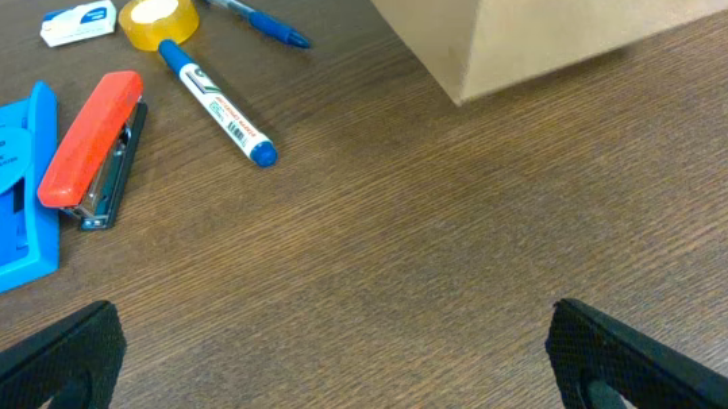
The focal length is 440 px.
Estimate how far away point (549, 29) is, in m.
0.176
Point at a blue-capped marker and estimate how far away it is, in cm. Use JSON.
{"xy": [254, 143], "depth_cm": 24.9}
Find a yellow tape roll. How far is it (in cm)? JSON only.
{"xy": [158, 16], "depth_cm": 32.1}
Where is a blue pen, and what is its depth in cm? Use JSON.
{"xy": [281, 31], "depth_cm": 31.2}
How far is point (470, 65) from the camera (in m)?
0.173
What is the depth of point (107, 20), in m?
0.339
